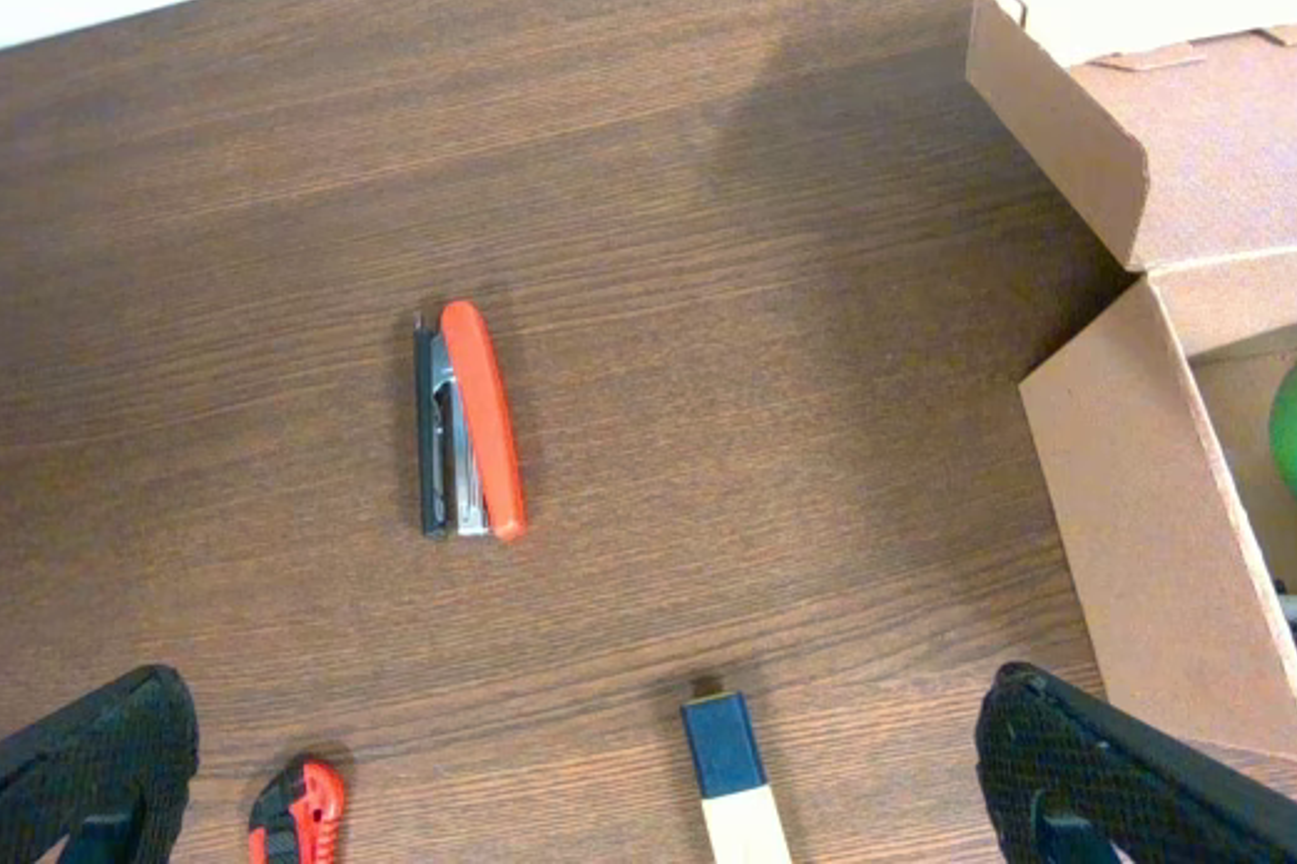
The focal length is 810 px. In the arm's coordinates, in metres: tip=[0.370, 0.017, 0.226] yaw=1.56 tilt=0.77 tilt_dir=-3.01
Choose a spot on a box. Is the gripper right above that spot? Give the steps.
Box: pixel (1186, 88)
Going straight down, the gripper lands at: (673, 683)
Gap right in the image ≈ 0.186 m
Gap up in the image ≈ 0.199 m
Image right, in the arm's axes = (cos(yaw), sin(yaw)) = (cos(1.56), sin(1.56)) = (0.011, 1.000)
Image up, in the arm's axes = (-sin(yaw), cos(yaw)) = (-1.000, 0.011)
Move = gap right × image right + gap up × image up = 0.186 × (0.011, 1.000) + 0.199 × (-1.000, 0.011) = (-0.197, 0.188) m
Target = tip + move = (0.370, 0.017) + (-0.197, 0.188) = (0.173, 0.205) m
Distance to move = √((-0.197)² + 0.188²) = 0.272 m
Lined up (within 0.02 m)? 0.272 ≥ 0.02, so no
